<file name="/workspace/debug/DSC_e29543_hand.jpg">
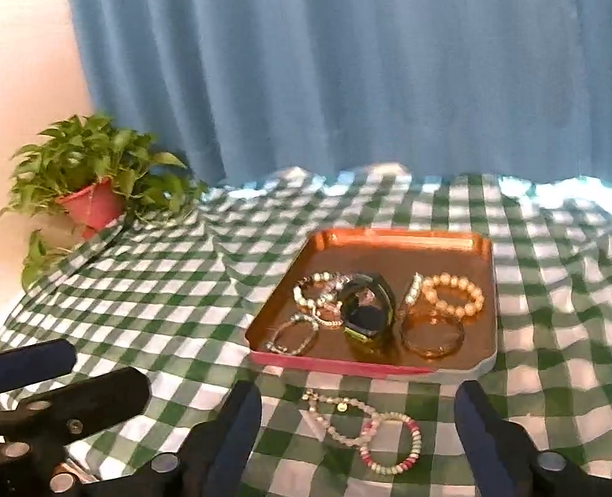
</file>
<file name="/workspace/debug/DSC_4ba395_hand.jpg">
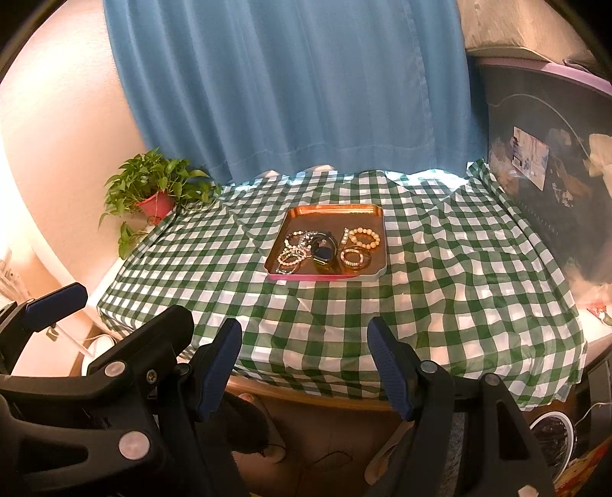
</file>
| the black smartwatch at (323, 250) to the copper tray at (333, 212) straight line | 170 millimetres |
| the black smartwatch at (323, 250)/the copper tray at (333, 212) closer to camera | the black smartwatch |
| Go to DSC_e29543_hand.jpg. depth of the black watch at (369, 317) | 369 millimetres |
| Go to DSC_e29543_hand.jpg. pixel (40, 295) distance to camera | 623 millimetres |
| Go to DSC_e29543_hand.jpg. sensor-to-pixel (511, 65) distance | 483 millimetres |
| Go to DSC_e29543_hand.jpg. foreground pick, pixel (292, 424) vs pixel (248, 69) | pixel (292, 424) |
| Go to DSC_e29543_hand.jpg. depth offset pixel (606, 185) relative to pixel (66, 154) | -160 millimetres |
